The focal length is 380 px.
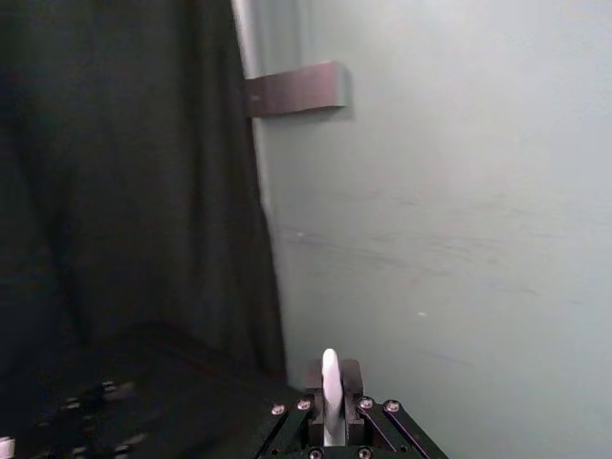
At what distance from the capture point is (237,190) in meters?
0.94

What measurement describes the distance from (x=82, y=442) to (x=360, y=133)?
26.32 inches

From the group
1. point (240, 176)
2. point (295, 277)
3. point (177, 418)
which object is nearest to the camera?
point (177, 418)

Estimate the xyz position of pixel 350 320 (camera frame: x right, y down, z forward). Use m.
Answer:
(0.110, 0.221, 0.915)

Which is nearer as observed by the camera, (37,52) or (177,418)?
(177,418)

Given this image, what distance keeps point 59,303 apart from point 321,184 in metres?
0.62

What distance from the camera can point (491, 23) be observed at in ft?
1.90

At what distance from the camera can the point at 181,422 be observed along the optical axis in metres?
0.59

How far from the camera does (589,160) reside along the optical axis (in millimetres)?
549

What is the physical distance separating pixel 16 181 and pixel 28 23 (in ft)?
0.93

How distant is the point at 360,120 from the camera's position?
765 mm

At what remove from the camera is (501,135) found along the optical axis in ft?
2.01

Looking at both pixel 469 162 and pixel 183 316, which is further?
pixel 183 316

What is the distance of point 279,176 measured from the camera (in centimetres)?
94.6

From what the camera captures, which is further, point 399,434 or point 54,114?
point 54,114

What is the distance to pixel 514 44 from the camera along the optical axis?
0.57 metres

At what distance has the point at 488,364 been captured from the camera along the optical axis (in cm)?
72.1

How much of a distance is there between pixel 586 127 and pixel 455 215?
0.771 feet

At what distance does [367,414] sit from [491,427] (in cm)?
79.6

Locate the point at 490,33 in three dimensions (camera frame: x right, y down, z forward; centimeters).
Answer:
(28.9, -30.7, 58.4)

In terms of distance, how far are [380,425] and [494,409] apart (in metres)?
0.77

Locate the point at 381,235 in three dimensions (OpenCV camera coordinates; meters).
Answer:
(0.161, 0.012, 0.803)

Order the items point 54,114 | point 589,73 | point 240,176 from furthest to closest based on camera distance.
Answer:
point 240,176
point 54,114
point 589,73
